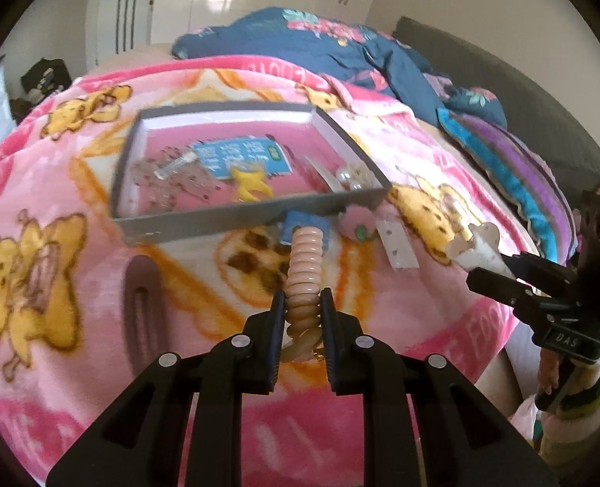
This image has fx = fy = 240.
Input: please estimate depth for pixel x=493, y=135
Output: Relative to the camera, pixel x=493, y=135 sits at a depth of 50.6 centimeters.
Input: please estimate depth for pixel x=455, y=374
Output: Relative to the camera, pixel x=455, y=374 sits at a depth of 5.6 centimeters.
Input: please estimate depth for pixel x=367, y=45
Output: Relative to the camera, pixel x=367, y=45 sits at a depth of 48.9 centimeters.
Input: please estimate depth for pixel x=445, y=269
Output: Relative to the camera, pixel x=445, y=269 sits at a depth of 25.5 centimeters.
